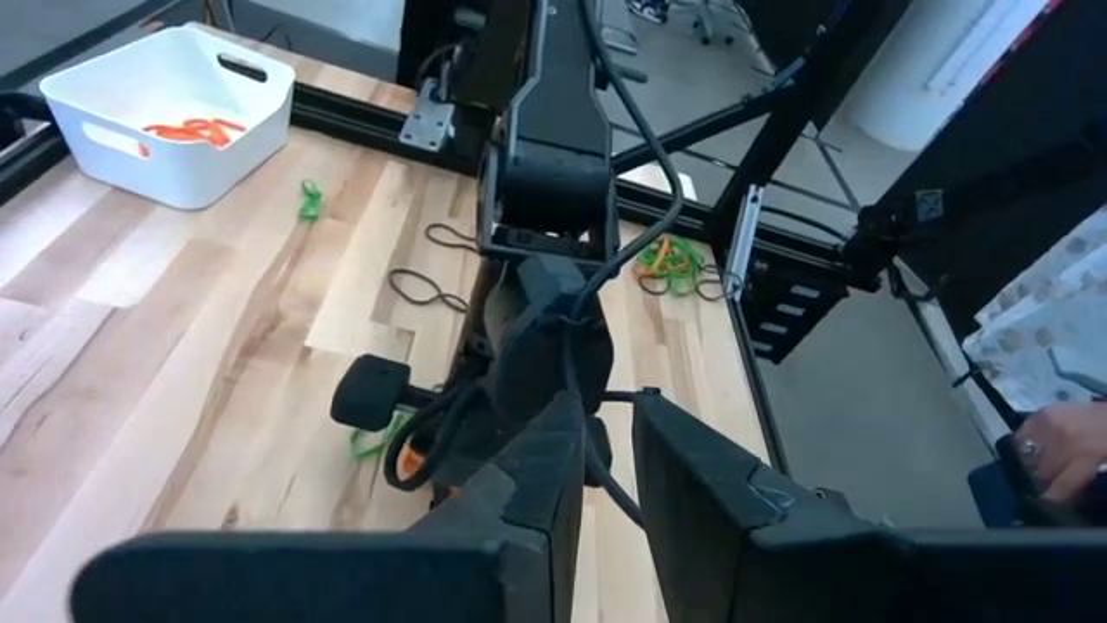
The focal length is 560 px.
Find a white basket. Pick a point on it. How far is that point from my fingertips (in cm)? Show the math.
Where the fingertips would meet: at (610, 415), depth ≈ 11.0 cm
White basket: at (179, 77), depth ≈ 61.8 cm
Ahead = object depth − fingertip depth = 61.8 − 11.0 = 50.8 cm
Right of the fingertips ≈ -43.3 cm
Down from the fingertips ≈ -28.7 cm
Total distance = √(ahead² + right² + down²) = √(50.8² + (-43.3)² + (-28.7)²) = 72.7 cm
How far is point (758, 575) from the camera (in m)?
0.054
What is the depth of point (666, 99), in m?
3.531
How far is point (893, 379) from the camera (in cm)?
226.3
